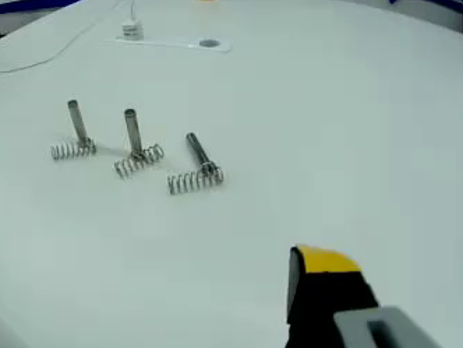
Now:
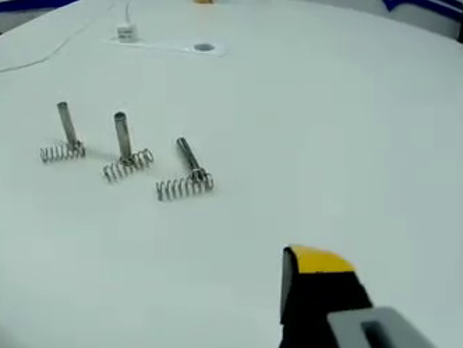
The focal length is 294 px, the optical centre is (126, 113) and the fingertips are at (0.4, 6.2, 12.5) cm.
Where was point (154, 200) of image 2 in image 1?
[164, 194]
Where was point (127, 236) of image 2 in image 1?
[139, 231]
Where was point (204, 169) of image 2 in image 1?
[214, 163]
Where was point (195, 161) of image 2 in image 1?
[205, 155]
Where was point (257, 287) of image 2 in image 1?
[262, 284]
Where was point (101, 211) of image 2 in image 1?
[109, 208]
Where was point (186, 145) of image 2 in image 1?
[196, 140]
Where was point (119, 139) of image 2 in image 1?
[129, 135]
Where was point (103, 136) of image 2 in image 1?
[113, 132]
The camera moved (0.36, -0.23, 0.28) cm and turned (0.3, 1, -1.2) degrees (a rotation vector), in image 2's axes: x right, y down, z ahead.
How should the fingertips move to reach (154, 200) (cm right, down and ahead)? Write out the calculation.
Match in image 1: (164, 194)
Lens distortion: small
With the camera's turn undone = (164, 194) rotated by (-0.3, -1, 1.2) degrees = (157, 196)
Parallax in y = 196 - 200 = -4 px, too small to triangulate
Estimated depth ≈ 25.9 cm
Right of the camera ≈ 2.5 cm
Down from the camera ≈ 7.9 cm
Offset = (right, down, depth) - fingertips = (2.5, 7.9, 25.9) - (0.4, 6.2, 12.5) = (2.1, 1.7, 13.4) cm
Is that point where the fingertips would close? no
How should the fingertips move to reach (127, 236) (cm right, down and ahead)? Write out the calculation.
Match in image 1: (139, 231)
Lens distortion: small
With the camera's turn undone = (139, 231) rotated by (-0.3, -1, 1.2) degrees = (131, 233)
Parallax in x = 131 - 127 = 4 px, too small to triangulate
Estimated depth ≈ 22.9 cm
Right of the camera ≈ 0.1 cm
Down from the camera ≈ 10.2 cm
Offset = (right, down, depth) - fingertips = (0.1, 10.2, 22.9) - (0.4, 6.2, 12.5) = (-0.3, 4.0, 10.4) cm
Is that point where the fingertips would close? no
